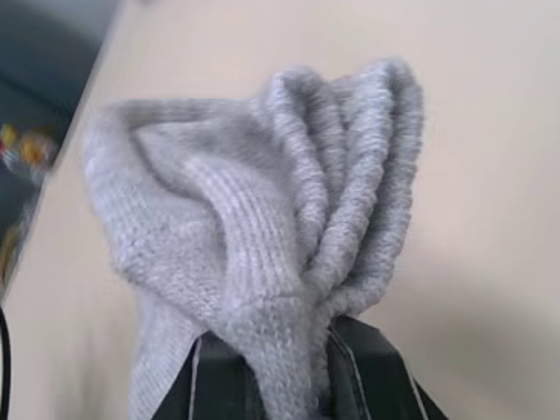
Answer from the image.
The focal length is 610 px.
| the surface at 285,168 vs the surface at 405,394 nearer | The surface at 405,394. |
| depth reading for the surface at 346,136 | 10cm. |
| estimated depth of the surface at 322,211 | 9cm. |
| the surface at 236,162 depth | 9cm. |
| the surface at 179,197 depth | 10cm. |
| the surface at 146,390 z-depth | 10cm. |
